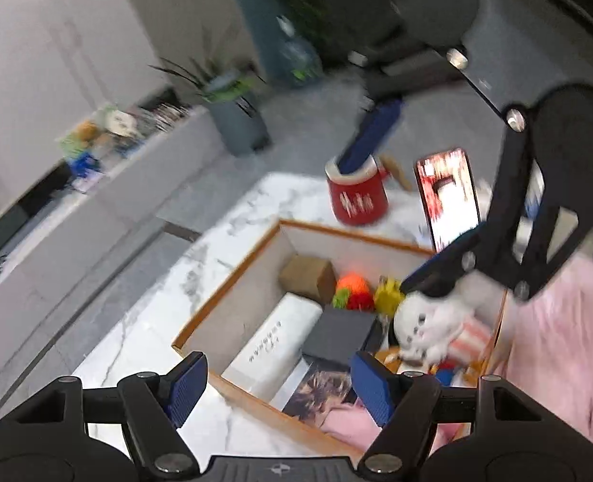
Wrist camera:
Locate a white plush toy with one point.
(427,322)
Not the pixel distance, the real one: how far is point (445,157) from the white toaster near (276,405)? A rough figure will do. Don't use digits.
No white toaster in view.
